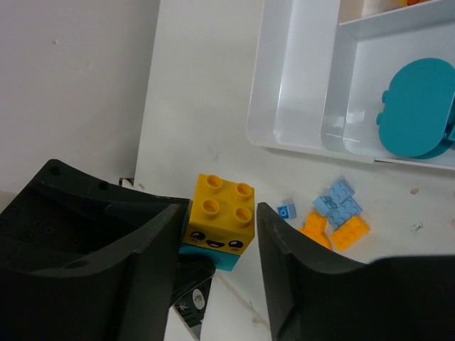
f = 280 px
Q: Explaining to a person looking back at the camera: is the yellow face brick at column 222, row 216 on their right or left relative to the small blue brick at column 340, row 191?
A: right
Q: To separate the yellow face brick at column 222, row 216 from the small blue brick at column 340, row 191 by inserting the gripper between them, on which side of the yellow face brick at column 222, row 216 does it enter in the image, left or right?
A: right
